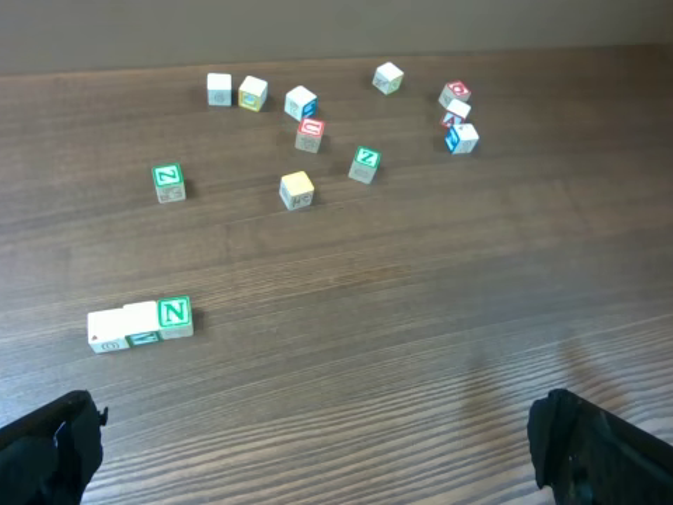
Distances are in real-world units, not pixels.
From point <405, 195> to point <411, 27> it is 30.1 centimeters.
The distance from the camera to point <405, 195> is 58.7 centimeters.
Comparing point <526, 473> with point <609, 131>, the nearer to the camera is point <526, 473>.
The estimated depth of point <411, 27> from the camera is 70.5 centimeters.
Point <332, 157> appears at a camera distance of 59.8 centimeters.
